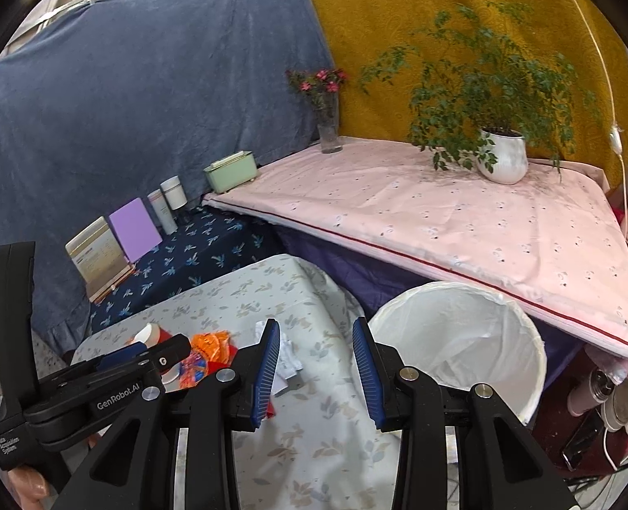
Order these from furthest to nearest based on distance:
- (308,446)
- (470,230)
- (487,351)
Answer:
1. (470,230)
2. (487,351)
3. (308,446)

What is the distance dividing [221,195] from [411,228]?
28.52 inches

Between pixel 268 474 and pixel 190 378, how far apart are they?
187mm

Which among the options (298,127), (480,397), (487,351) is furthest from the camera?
(298,127)

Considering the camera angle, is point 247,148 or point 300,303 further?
point 247,148

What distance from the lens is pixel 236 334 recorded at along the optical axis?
0.381m

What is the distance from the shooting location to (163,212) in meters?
0.901

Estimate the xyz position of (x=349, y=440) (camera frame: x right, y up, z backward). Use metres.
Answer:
(0.037, -0.194, -0.214)

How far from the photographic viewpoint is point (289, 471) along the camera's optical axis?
0.196m

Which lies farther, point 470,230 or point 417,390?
point 470,230

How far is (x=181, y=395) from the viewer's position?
0.227 feet

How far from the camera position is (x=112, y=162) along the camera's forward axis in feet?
2.333

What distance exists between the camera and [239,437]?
0.781 ft

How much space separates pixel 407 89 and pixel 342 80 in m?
0.301

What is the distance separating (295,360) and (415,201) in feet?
1.389

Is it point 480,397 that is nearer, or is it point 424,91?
point 480,397

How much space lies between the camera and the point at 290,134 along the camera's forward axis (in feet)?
3.792

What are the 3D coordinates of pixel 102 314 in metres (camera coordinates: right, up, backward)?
(-0.668, -0.178, -0.582)

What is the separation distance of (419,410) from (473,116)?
756 mm

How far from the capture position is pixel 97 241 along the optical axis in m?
0.720

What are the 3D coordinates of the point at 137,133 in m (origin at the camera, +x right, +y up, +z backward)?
(-0.684, 0.479, -0.731)

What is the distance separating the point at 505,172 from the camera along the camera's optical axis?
0.492m

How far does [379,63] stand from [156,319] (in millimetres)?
750
